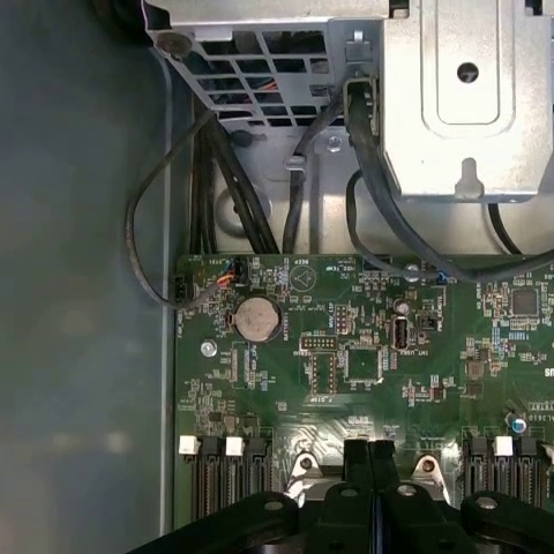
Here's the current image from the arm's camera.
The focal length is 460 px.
Let me know whether the coin battery exceeds 3.2 centimetres in width.
1: No 2: Yes
Answer: 1
Check which of the grey drive cage and the green motherboard is farther from the camera.
1: the grey drive cage 2: the green motherboard
Answer: 2
